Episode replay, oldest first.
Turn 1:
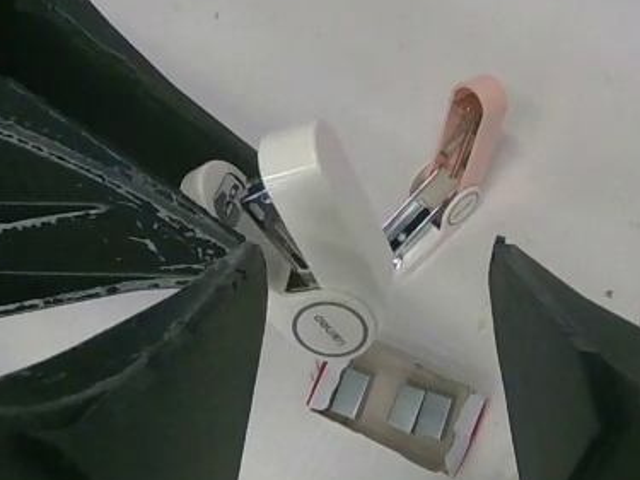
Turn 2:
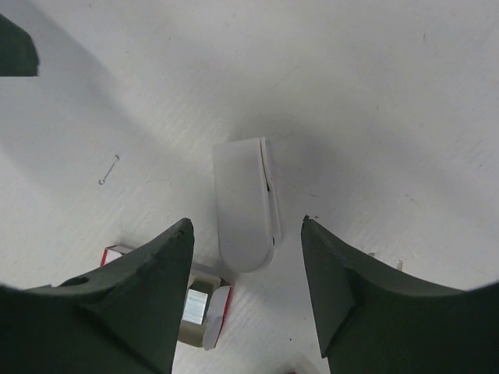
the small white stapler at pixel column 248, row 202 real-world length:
6.1 centimetres
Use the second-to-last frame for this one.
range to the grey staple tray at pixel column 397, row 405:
30.0 centimetres
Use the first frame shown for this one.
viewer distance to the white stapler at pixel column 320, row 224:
16.4 centimetres
